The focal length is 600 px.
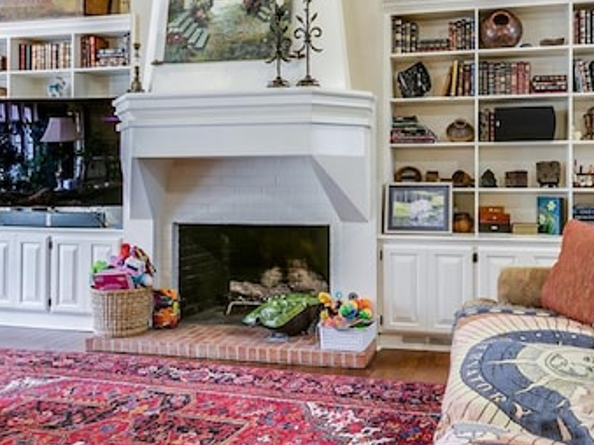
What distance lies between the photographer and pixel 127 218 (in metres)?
4.17

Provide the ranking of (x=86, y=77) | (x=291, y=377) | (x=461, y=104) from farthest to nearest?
1. (x=86, y=77)
2. (x=461, y=104)
3. (x=291, y=377)

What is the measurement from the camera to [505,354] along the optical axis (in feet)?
6.69

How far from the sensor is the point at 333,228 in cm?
388

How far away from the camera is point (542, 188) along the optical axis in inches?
145

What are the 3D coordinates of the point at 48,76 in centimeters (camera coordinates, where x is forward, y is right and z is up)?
(487, -197, 118)

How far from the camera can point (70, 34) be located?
4.59 m

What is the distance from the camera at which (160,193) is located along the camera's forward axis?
4.18 meters

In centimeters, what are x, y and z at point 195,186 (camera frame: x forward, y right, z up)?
(419, -69, 26)

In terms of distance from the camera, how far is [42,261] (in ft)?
14.8

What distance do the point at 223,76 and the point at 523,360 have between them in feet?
8.33

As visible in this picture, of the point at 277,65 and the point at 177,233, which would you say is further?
the point at 177,233

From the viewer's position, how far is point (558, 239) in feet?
11.4

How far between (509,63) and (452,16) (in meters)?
0.51

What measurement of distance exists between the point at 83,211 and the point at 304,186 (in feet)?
6.06

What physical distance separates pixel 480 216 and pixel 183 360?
81.4 inches

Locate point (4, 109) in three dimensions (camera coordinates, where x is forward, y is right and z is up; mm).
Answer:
(4404, -2068, 819)

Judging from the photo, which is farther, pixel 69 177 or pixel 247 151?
pixel 69 177

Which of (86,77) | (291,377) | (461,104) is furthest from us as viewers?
(86,77)

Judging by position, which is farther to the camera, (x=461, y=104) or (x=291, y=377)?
(x=461, y=104)

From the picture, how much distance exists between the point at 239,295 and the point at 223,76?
5.36ft

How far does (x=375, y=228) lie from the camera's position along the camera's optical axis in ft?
12.4

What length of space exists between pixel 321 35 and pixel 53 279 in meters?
2.60
